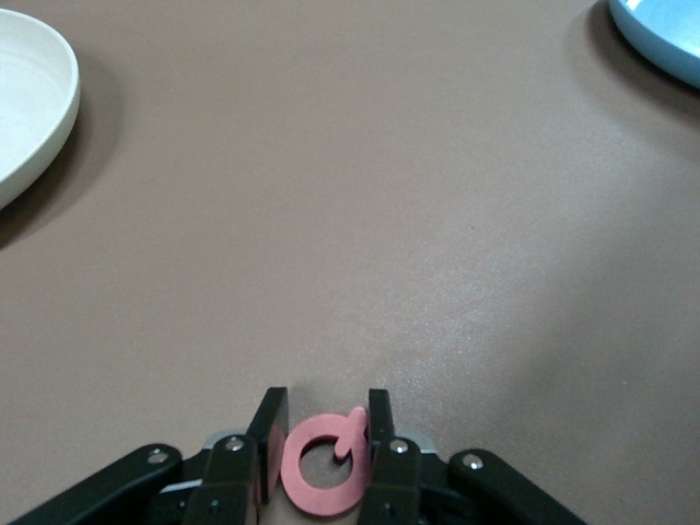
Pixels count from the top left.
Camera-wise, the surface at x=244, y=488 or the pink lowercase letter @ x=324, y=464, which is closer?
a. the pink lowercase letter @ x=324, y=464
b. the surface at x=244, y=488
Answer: b
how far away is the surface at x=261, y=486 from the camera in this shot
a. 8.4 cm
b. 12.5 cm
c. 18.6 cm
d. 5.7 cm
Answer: b
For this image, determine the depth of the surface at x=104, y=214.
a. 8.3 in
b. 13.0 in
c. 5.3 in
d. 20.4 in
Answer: a
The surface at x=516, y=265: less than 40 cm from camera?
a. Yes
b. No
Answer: a
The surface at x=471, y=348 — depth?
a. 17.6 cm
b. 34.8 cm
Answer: a
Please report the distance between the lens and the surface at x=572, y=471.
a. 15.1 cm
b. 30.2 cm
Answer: a
